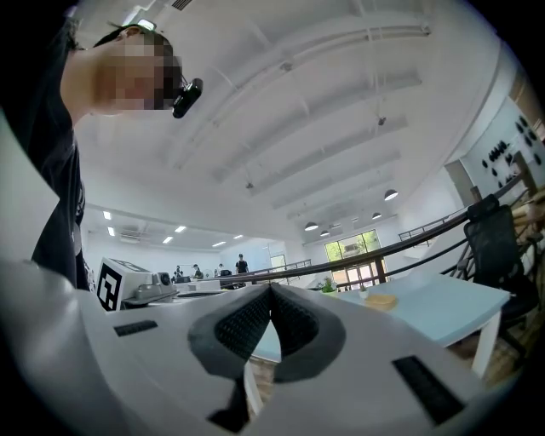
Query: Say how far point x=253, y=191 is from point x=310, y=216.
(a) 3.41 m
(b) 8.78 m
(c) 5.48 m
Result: (a)
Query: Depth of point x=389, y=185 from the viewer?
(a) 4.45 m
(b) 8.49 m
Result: (a)
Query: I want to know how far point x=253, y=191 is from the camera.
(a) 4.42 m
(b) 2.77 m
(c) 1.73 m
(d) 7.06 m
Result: (a)
